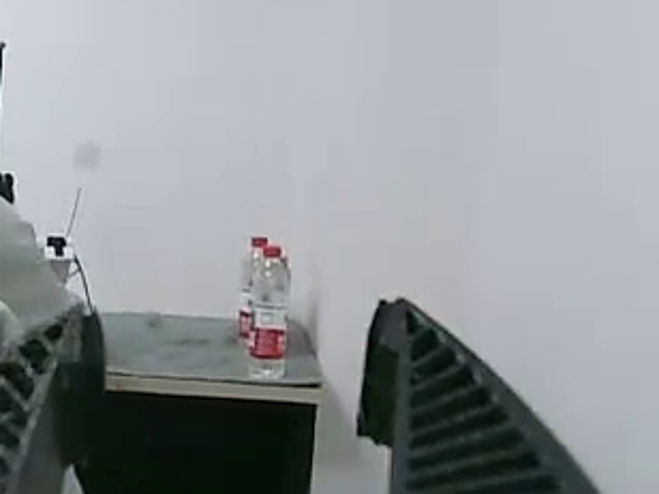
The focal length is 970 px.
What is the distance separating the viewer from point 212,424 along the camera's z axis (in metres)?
1.81

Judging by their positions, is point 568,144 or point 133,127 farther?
point 133,127

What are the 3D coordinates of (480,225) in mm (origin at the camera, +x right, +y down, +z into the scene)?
(175, -27, 1191)

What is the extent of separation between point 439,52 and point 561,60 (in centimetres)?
31.7

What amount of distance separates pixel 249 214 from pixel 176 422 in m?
0.45

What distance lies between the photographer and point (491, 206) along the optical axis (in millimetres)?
1161

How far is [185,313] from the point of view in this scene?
202.2 centimetres

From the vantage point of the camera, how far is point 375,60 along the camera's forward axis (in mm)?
1552

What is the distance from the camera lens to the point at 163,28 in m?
1.95

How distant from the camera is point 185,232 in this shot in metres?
2.00

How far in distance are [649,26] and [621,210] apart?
16.2 centimetres

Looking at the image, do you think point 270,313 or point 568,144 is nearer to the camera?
point 568,144

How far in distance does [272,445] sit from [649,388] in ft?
3.44

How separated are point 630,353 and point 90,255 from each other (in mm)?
1342

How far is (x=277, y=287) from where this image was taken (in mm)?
1781

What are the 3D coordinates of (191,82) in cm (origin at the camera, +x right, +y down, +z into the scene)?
(-28.0, -33.8, 196.6)

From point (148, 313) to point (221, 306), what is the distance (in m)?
0.15

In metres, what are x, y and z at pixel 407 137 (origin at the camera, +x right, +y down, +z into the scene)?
(0.111, -0.157, 1.416)

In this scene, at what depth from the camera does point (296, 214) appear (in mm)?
1987

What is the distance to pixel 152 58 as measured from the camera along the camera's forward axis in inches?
77.11
